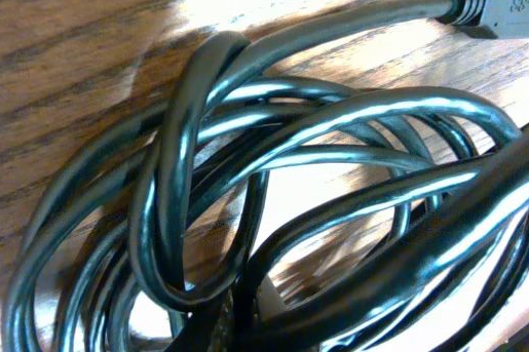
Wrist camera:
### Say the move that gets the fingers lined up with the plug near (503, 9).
0.064 m right, 0.071 m up

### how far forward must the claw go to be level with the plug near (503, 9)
0.020 m

